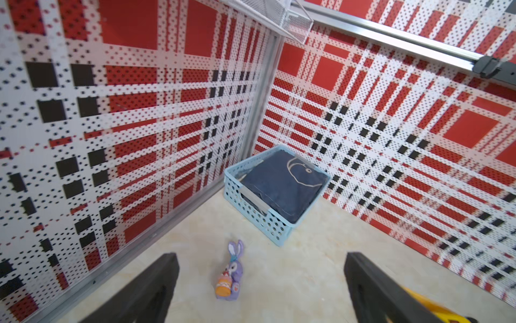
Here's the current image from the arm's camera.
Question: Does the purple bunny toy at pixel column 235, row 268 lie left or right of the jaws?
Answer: That's left.

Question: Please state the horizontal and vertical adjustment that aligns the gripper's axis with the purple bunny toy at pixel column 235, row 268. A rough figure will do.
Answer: Move 4 cm to the left and 21 cm down.

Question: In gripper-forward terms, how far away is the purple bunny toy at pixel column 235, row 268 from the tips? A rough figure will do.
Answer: 14 cm from the fingertips.

